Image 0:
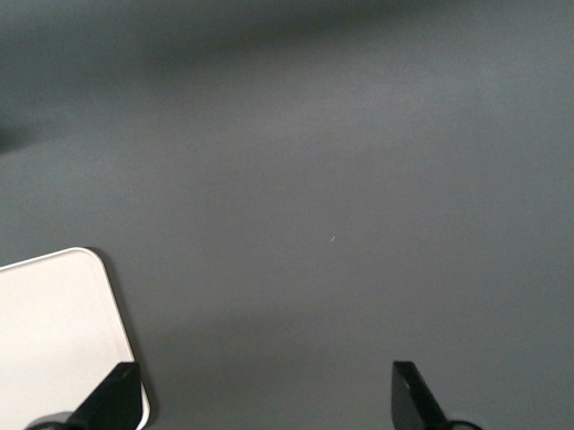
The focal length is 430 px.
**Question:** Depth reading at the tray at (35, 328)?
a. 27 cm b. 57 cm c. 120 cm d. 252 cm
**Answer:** b. 57 cm

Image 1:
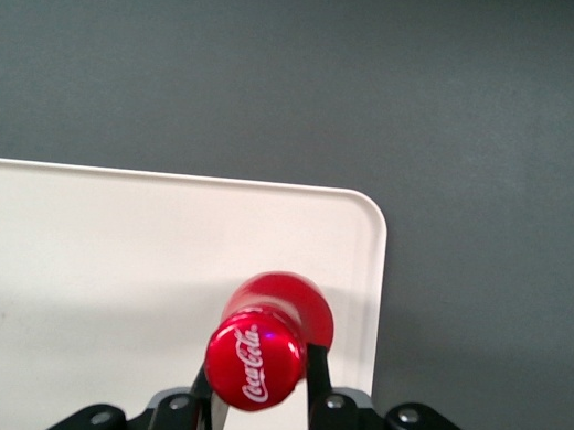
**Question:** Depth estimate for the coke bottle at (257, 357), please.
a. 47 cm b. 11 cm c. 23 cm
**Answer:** b. 11 cm

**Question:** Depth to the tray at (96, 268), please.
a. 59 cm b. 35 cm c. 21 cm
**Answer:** b. 35 cm

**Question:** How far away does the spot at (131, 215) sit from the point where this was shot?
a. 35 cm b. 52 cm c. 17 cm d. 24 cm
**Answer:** a. 35 cm

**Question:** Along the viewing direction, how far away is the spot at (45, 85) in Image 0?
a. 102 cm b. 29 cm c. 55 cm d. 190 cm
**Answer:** c. 55 cm

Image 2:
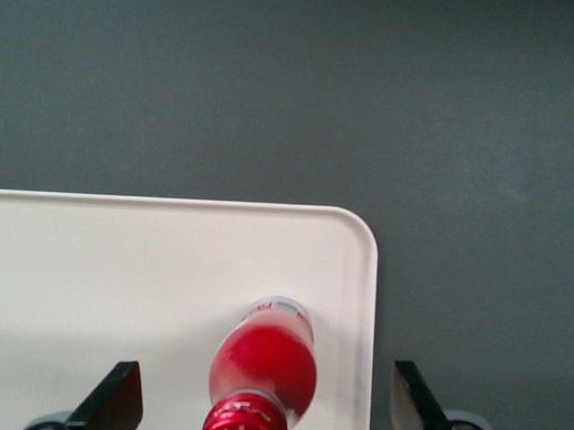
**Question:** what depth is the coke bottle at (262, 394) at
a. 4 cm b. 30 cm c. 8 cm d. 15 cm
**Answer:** d. 15 cm

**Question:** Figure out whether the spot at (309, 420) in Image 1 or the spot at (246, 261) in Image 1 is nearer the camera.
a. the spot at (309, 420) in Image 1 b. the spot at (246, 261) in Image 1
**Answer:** a. the spot at (309, 420) in Image 1

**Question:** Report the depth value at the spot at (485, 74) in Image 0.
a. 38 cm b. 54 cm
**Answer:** b. 54 cm

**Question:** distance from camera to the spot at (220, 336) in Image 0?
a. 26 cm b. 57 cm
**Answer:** b. 57 cm

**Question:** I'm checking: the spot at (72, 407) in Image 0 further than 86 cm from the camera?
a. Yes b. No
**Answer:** b. No

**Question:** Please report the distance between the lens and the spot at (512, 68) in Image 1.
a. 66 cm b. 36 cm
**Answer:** b. 36 cm

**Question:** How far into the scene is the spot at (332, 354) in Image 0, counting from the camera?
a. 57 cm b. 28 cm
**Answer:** a. 57 cm

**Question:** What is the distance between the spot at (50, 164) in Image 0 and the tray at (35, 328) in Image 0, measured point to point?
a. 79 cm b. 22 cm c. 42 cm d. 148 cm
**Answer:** b. 22 cm

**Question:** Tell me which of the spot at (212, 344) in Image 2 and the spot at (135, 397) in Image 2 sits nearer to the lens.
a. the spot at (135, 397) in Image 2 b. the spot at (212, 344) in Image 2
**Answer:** a. the spot at (135, 397) in Image 2

